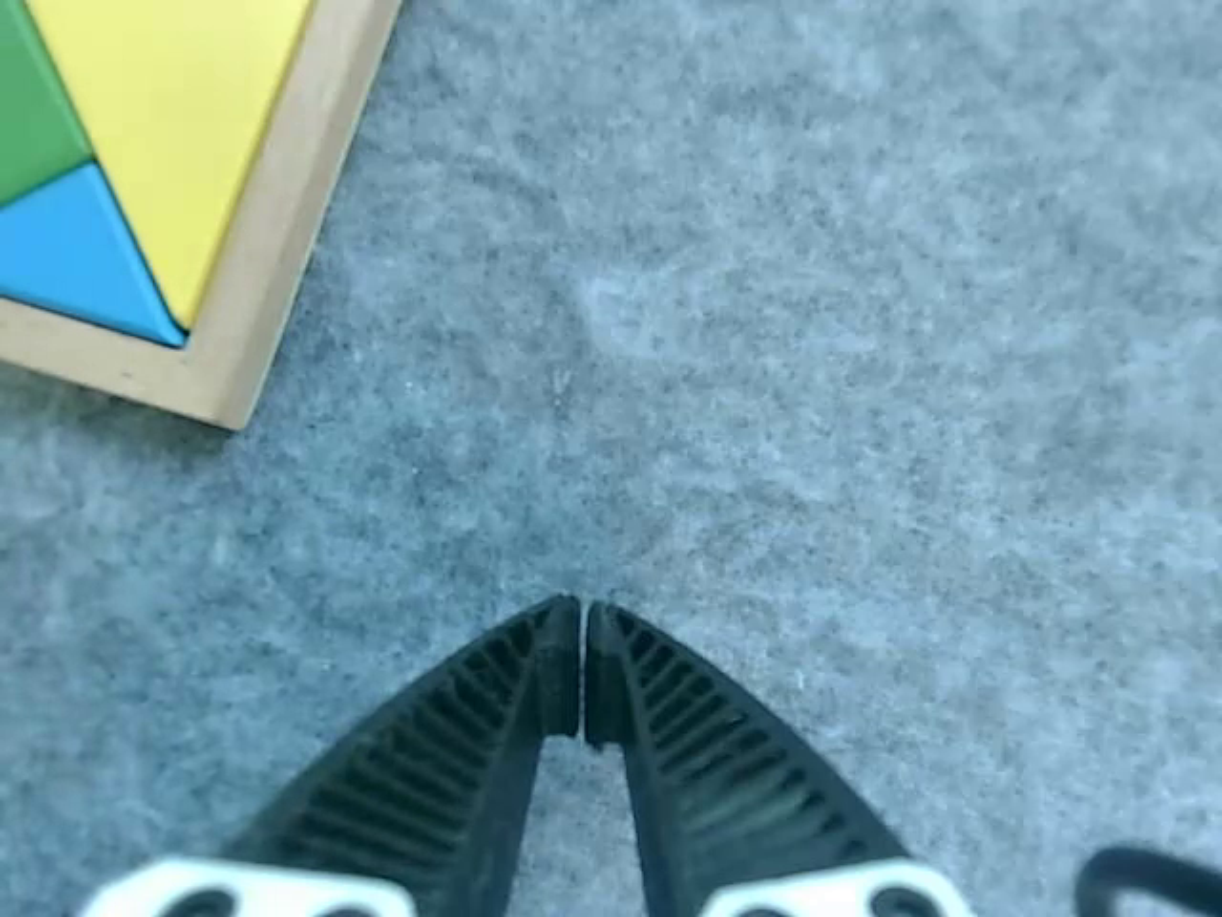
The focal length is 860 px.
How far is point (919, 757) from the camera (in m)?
0.13
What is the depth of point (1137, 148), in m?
0.14
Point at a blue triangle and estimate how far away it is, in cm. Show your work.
Pixel: (69, 256)
Opposite edges: (34, 304), (138, 251)
Span in the image = √((138 − 34)² + (304 − 251)²) = 117 px
True span ≈ 1.8 cm
Distance from the camera = focal length × true span ÷ span in the image = 860 × 1.8 ÷ 117 = 13.2 cm
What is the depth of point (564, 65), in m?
0.15
